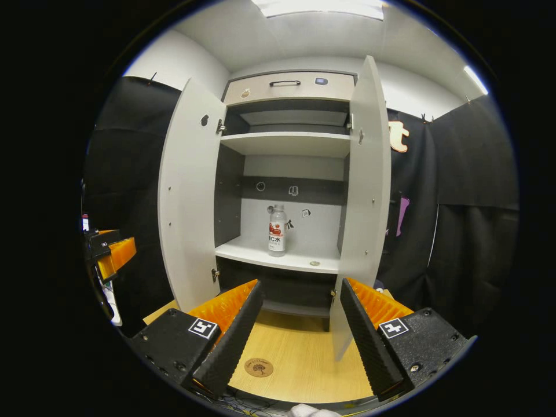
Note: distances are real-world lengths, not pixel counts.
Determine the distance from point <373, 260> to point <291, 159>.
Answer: 70.2 centimetres
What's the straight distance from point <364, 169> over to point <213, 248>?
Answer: 61.0 centimetres
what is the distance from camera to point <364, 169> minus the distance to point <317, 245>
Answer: -44.9 centimetres
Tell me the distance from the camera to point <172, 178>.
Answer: 43.7 centimetres
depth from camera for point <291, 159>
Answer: 82.3 centimetres
